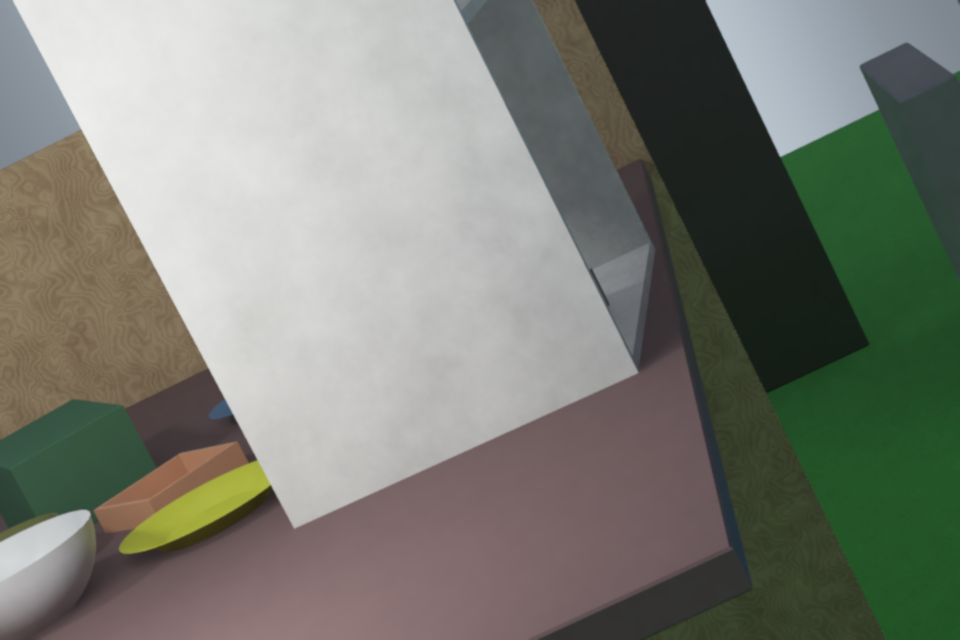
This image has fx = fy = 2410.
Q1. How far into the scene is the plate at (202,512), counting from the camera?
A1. 2.17 m

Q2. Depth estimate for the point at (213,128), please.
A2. 1.89 m

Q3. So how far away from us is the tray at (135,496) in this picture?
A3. 2.34 m

